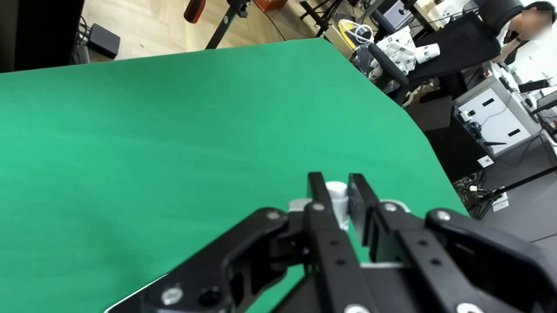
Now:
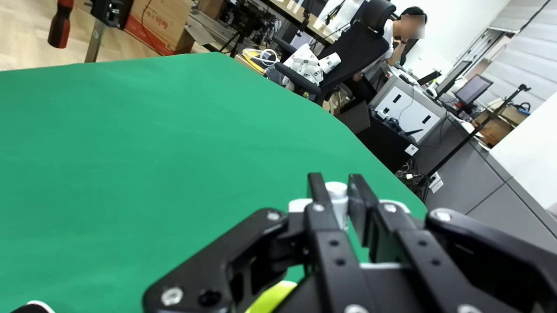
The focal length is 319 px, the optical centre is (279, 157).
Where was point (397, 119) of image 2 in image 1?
[480, 124]
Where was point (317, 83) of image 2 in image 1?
[406, 72]
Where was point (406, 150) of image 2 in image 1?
[479, 160]
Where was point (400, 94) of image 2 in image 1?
[494, 98]
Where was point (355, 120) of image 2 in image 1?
[433, 115]
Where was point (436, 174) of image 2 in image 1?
[504, 193]
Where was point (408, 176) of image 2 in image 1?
[472, 188]
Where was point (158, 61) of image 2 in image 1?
[270, 48]
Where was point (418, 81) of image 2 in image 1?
[520, 86]
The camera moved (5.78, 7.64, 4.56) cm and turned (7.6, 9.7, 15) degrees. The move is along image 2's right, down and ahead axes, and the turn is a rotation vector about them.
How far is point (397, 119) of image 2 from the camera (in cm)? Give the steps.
In image 1: (480, 124)
Lens distortion: small
With the camera's turn undone = (480, 124) rotated by (-7.6, -9.7, -15) degrees = (401, 128)
Shift in y = 128 − 119 = 9 px, too small to triangulate
Depth by eye ≈ 279.7 cm
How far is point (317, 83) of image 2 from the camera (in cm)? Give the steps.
In image 1: (406, 72)
Lens distortion: small
With the camera's turn undone = (406, 72) rotated by (-7.6, -9.7, -15) degrees = (326, 98)
Shift in y = 98 − 83 = 15 px
Pixels from centre = 98 − 157 = -59 px
Depth = (focal length × move down − pixels from centre × move ahead) / shift = (319 × 7.64 − (-59) × 4.56) / 15 = (2437.16 − (-269.04)) / 15 = 2706.2 / 15 = 180.4 cm
